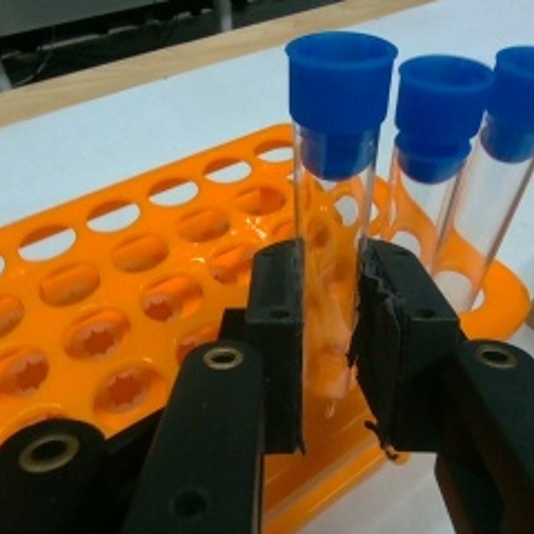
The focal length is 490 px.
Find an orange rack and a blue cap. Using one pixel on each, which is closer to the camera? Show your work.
Orange rack: at (41, 323), depth ≈ 13.3 cm
Blue cap: at (446, 83), depth ≈ 8.5 cm
Depths: 8.5 < 13.3
Answer: blue cap
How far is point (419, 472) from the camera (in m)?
0.151
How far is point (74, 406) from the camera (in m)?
0.117
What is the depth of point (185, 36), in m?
1.949
